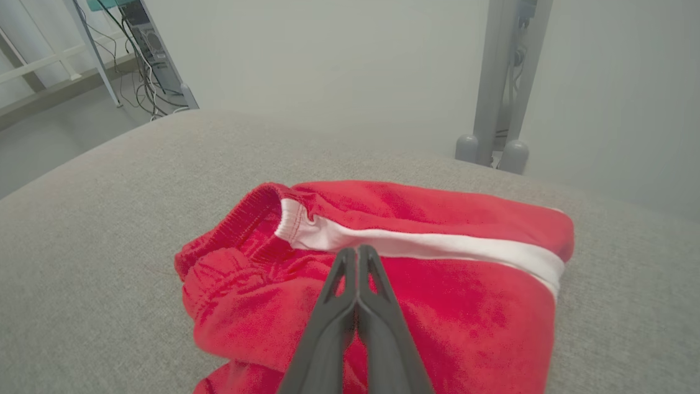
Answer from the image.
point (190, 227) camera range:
9.5 inches
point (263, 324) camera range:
3.8 inches
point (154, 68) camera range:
48.6 inches
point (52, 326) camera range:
7.2 inches
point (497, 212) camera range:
5.5 inches
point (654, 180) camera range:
16.3 inches
